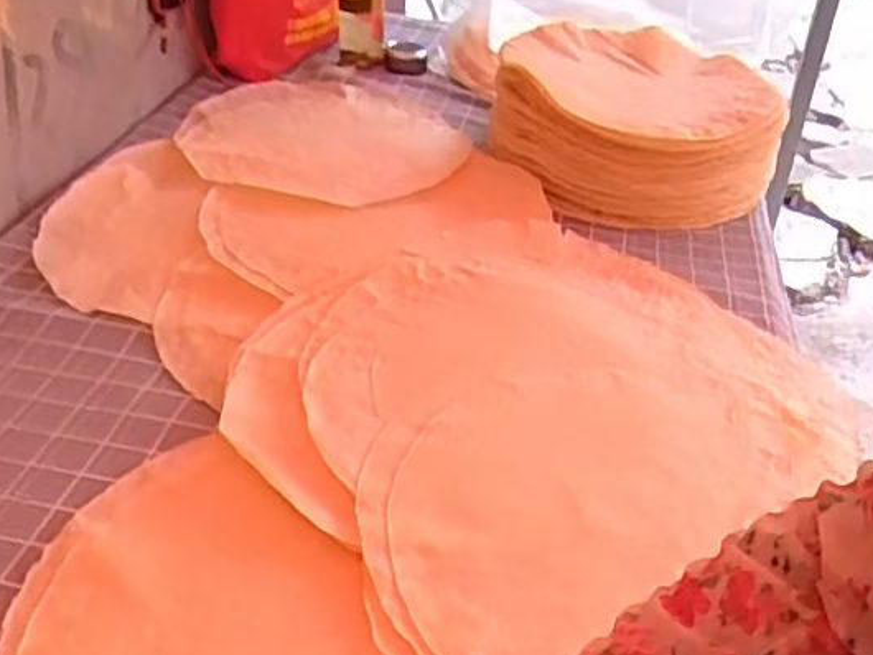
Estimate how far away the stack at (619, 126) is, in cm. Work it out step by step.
Edges: (489, 122), (787, 122)
Physical span ≈ 39.0 cm
Span in the image = 787 − 489 = 298 px
Focal length ≈ 920 px
Distance from the camera = focal length × physical span / span in the image = 920 × 39.0 / 298 = 120.4 cm
